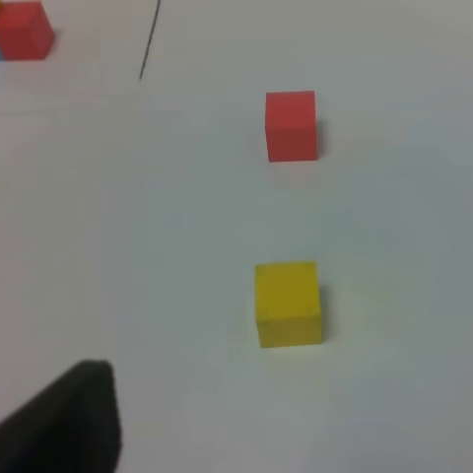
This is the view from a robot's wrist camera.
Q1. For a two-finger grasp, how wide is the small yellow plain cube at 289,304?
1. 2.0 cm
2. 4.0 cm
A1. 2.

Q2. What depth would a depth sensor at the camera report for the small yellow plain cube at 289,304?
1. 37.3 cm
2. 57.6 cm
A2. 1.

